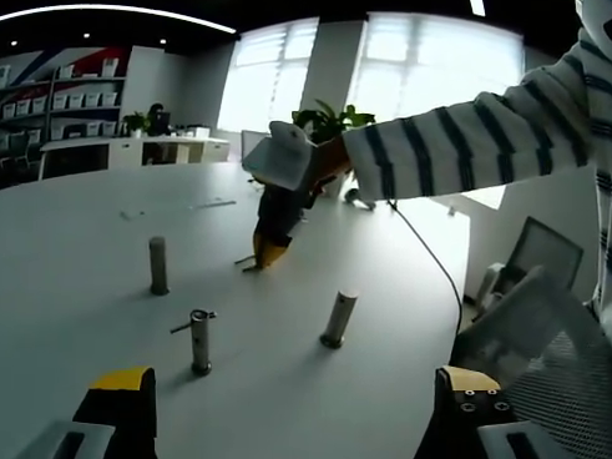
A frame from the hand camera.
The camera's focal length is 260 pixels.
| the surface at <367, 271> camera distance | 45 centimetres |
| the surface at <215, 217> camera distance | 54 centimetres |
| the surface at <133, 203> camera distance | 52 centimetres |
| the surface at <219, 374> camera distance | 19 centimetres |
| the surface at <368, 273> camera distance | 44 centimetres |
